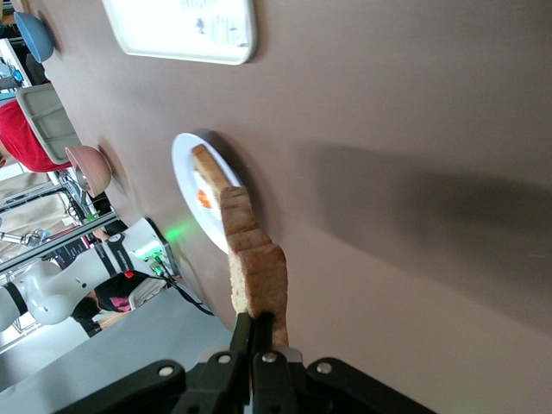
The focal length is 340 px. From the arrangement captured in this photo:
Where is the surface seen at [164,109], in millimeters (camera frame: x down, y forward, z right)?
(-177, 592, -202)

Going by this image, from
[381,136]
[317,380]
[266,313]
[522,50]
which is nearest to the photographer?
[317,380]

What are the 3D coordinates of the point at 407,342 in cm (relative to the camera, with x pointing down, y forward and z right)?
(15.3, 37.6, 14.7)

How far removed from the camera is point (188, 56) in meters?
0.446

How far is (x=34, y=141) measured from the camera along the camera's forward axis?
189.2 cm

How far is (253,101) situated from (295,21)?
0.373 feet

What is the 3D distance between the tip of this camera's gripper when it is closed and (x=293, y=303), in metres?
0.406

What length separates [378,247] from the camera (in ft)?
1.123

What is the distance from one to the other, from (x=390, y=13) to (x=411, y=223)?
16.8 cm

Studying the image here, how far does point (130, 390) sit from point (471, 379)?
13.67 inches

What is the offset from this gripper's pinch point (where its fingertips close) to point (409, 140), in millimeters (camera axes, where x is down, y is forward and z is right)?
(-113, 97, 114)

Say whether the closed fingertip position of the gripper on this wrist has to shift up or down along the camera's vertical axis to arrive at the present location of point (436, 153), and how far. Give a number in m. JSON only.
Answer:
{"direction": "up", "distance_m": 0.101}

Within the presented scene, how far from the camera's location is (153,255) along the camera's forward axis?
1060 mm

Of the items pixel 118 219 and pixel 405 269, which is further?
pixel 118 219

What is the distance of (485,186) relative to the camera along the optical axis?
0.233 meters

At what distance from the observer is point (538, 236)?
22.1 centimetres

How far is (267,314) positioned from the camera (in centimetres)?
15.5

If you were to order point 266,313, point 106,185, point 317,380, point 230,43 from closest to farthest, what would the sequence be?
point 317,380, point 266,313, point 230,43, point 106,185

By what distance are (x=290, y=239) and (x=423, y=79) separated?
0.284 meters

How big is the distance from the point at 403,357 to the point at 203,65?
44.2 centimetres

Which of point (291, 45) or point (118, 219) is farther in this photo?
point (118, 219)

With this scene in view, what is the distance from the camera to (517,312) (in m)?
0.257

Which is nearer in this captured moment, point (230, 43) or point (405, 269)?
point (405, 269)

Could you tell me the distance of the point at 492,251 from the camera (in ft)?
0.823

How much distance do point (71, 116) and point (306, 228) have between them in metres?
1.349

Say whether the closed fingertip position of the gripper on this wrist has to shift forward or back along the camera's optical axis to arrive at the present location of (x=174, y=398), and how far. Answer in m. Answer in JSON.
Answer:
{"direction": "back", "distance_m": 0.057}

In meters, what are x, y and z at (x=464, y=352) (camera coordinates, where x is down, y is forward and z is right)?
(0.138, 0.317, 0.179)
